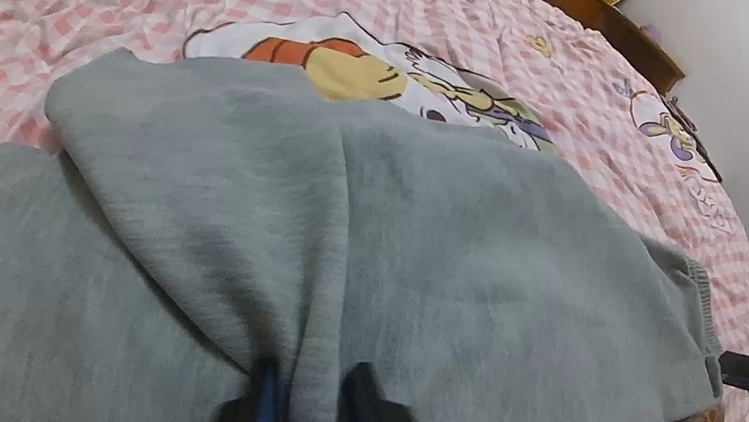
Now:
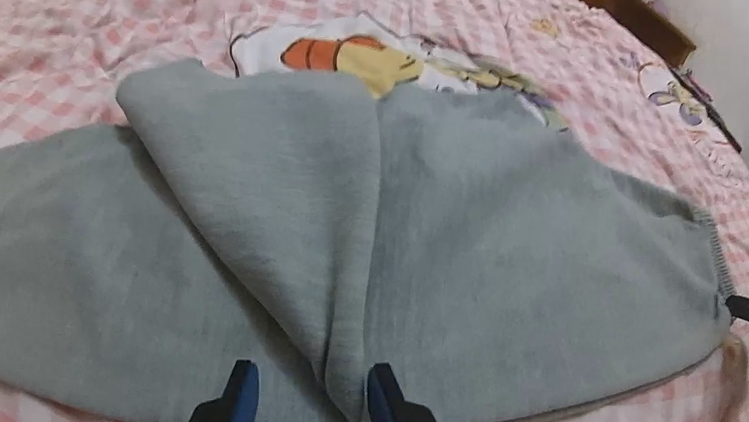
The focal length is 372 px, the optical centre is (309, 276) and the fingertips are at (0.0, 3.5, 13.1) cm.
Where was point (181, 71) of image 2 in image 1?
[119, 68]
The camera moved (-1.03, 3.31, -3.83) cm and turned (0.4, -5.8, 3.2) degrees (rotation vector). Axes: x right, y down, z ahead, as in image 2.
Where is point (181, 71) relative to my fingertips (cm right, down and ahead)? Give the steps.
Same point in image 1: (119, 68)
Lens distortion: too large to triangulate
Depth ≈ 18.8 cm
Right of the camera ≈ -7.6 cm
Down from the camera ≈ -12.3 cm
From the fingertips = (right, down, depth) − fingertips = (-7.6, -12.3, 18.8) − (0.0, 3.5, 13.1) = (-7.6, -15.8, 5.7) cm
If I closed now, would that point be between the fingertips? no
